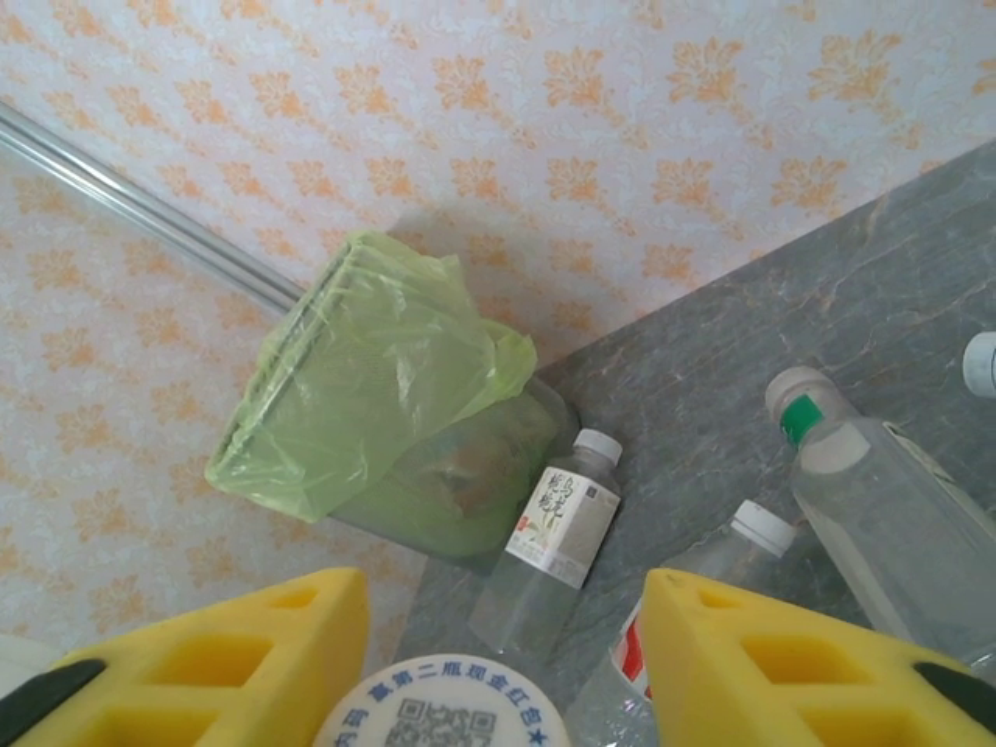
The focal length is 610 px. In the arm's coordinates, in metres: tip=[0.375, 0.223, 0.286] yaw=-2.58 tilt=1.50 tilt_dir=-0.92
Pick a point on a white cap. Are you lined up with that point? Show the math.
White cap: at (422, 708)
Where the gripper would land if lowered straight down: below the picture
Offset right in the picture: about -0.005 m
Offset up in the picture: about -0.018 m (measured parallel to the ground, though from here the point appears above the landing spot)
Picture right, in the arm's axes = (cos(yaw), sin(yaw)) = (cos(-2.58), sin(-2.58)) = (-0.846, -0.533)
Picture up, in the arm's axes = (-sin(yaw), cos(yaw)) = (0.533, -0.846)
Move = offset right * picture right + offset up * picture up = -0.005 * (-0.846, -0.533) + (-0.018) * (0.533, -0.846) = (-0.005, 0.018) m
Target = tip + move = (0.375, 0.223) + (-0.005, 0.018) = (0.370, 0.241) m
Length of the move = sqrt((-0.005)^2 + 0.018^2) = 0.019 m
Lined up (within 0.02 m)? 0.019 < 0.02, so yes
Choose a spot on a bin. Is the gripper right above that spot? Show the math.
Bin: at (375, 391)
Where the gripper would land if lowered straight down: below the picture
Offset right in the picture: about -0.214 m
Offset up in the picture: about 0.333 m
Picture right, in the arm's axes = (cos(yaw), sin(yaw)) = (cos(-2.58), sin(-2.58)) = (-0.846, -0.533)
Picture up, in the arm's axes = (-sin(yaw), cos(yaw)) = (0.533, -0.846)
Move = offset right * picture right + offset up * picture up = -0.214 * (-0.846, -0.533) + 0.333 * (0.533, -0.846) = (0.359, -0.168) m
Target = tip + move = (0.375, 0.223) + (0.359, -0.168) = (0.734, 0.055) m
Length of the move = sqrt(0.359^2 + (-0.168)^2) = 0.396 m
Lined up (within 0.02 m)? 0.396 >= 0.02, so no
